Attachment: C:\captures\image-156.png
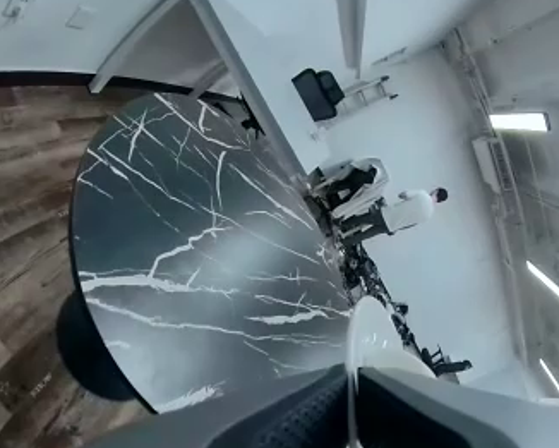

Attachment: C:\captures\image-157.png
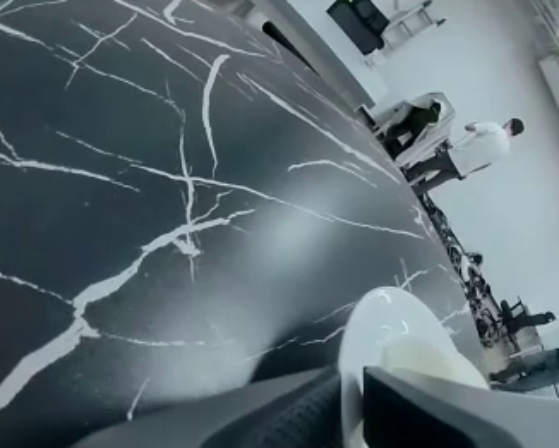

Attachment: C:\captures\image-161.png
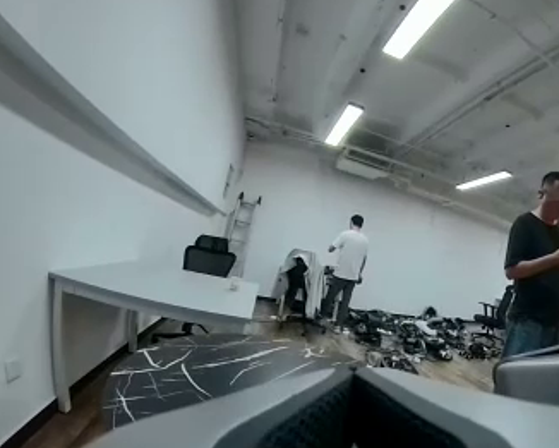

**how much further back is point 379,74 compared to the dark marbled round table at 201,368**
2.12 m

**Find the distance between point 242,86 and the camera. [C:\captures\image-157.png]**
0.26 m

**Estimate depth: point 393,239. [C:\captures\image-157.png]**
0.32 m

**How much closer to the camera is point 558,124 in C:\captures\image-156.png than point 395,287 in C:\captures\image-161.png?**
2.89 m

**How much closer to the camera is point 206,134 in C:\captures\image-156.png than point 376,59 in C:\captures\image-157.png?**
0.37 m

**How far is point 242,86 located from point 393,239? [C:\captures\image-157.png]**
0.26 m

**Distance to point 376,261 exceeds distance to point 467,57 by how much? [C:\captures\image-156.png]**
2.03 m

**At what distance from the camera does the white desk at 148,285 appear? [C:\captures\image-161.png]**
1.32 m

